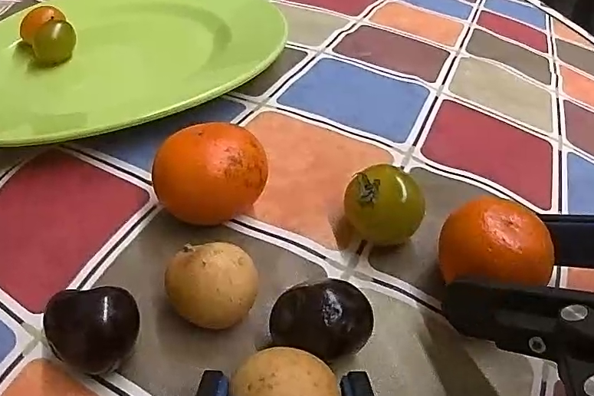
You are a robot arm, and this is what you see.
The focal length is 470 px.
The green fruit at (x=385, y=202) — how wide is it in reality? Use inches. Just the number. 1.1
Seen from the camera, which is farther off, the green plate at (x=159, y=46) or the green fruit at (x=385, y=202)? green plate
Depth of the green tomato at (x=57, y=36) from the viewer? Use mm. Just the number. 232
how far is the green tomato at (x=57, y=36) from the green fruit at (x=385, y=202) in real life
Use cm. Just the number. 21.8
